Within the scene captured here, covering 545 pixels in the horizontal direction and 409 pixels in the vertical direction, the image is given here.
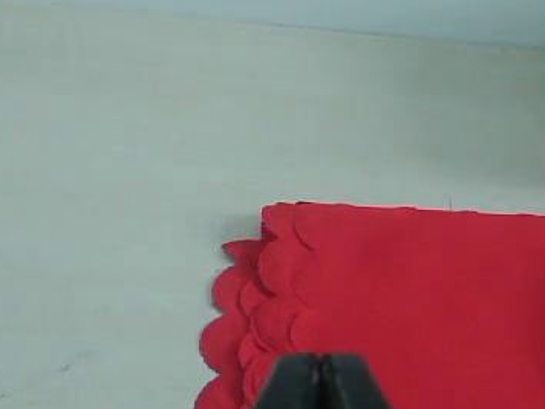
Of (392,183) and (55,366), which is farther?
(392,183)

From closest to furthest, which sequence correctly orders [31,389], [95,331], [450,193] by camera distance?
[31,389] < [95,331] < [450,193]

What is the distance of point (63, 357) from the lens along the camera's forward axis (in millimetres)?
339

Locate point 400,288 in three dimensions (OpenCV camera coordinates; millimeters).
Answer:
(64, 42, 371)

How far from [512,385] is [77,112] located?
1.090 ft

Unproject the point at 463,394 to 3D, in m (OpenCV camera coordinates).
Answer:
(0.083, 0.082, 0.323)

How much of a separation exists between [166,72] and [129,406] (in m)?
0.315

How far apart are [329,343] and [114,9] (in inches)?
17.02

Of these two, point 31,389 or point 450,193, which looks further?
point 450,193

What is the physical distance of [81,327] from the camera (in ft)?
1.162

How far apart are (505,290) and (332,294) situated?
3.46 inches

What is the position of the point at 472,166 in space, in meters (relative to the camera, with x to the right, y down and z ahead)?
(0.135, -0.026, 0.501)

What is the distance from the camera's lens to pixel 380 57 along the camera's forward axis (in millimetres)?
632

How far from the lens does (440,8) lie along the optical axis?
658 millimetres

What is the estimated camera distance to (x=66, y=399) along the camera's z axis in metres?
0.320

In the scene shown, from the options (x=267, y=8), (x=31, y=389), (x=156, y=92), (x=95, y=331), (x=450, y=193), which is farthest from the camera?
(x=267, y=8)

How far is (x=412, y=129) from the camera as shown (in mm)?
536

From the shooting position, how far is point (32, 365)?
1.097 ft

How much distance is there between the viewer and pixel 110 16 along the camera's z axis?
2.140 ft

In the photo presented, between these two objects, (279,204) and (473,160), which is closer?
(279,204)

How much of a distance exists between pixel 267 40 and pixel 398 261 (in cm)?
31.3

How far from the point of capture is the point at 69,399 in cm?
32.0

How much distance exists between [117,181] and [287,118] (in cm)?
13.8
